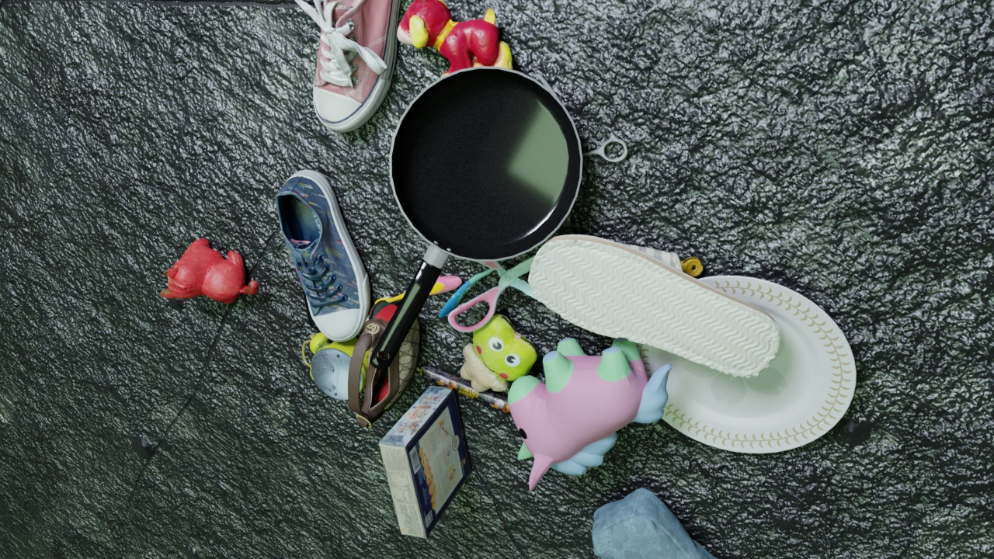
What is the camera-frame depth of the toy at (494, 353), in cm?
92.0
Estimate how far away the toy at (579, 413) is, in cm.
85.3
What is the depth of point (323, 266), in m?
0.887
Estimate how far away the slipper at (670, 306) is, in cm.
77.2
